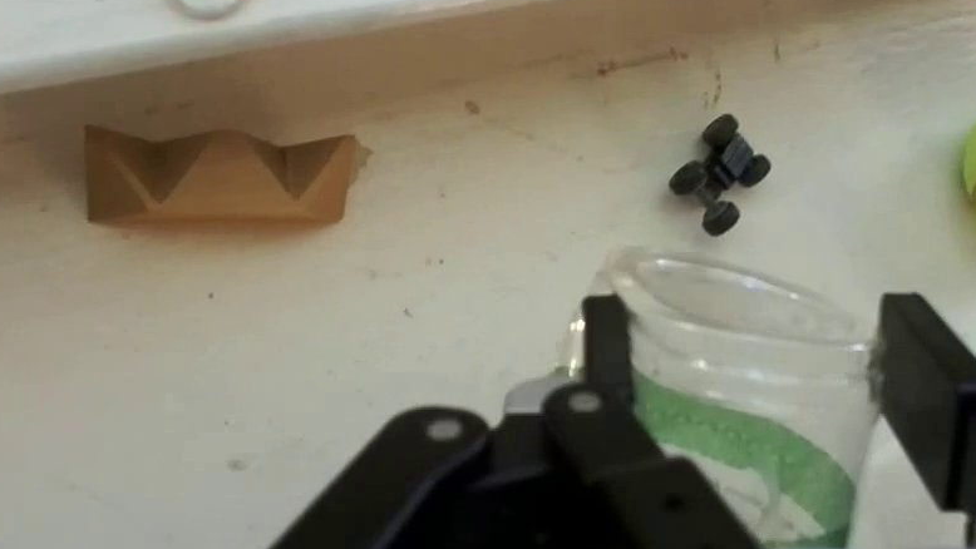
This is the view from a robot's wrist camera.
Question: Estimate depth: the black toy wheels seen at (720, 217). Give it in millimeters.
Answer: 311 mm

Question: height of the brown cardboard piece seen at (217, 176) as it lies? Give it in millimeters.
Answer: 21 mm

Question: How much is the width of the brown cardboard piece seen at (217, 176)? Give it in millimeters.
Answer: 24 mm

